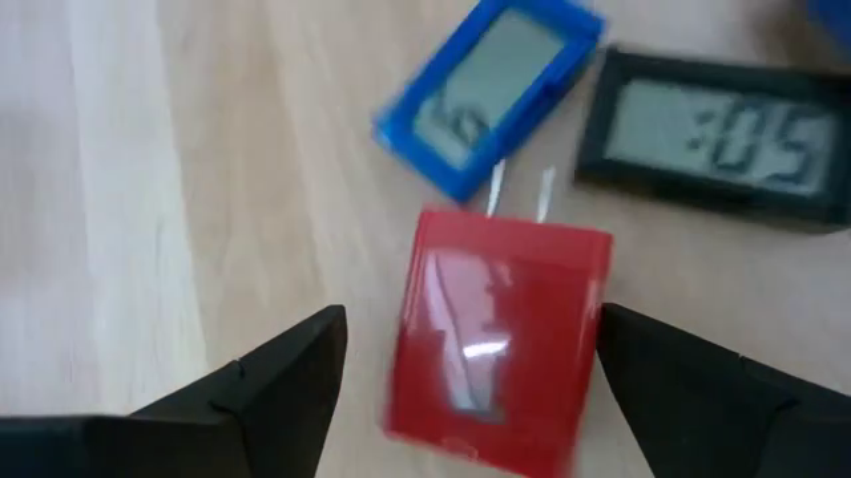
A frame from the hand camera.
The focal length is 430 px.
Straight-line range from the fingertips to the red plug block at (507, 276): 2.1 centimetres.
